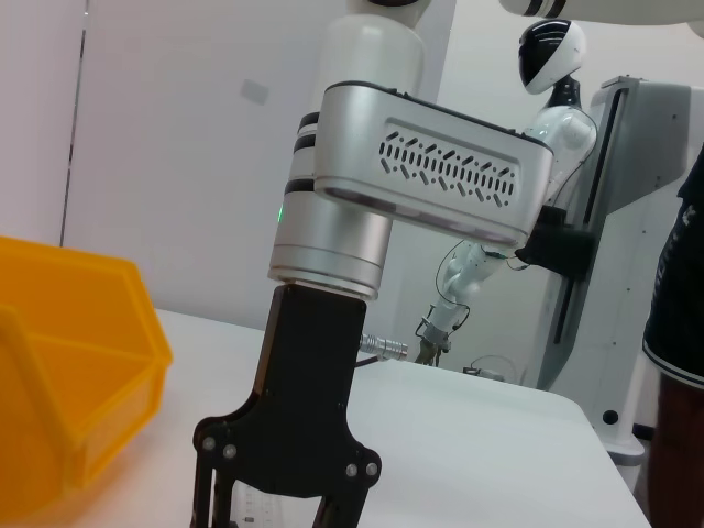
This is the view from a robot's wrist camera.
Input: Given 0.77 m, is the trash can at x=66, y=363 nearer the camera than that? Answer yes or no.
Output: Yes.
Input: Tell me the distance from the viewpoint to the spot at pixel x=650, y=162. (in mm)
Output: Approx. 1810 mm.
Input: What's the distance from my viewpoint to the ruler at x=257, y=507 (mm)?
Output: Approx. 391 mm.
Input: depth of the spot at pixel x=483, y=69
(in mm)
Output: Approx. 2316 mm.
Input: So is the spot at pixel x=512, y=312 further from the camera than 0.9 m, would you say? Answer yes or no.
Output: Yes.
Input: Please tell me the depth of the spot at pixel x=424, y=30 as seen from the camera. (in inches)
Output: Approx. 28.7 in.
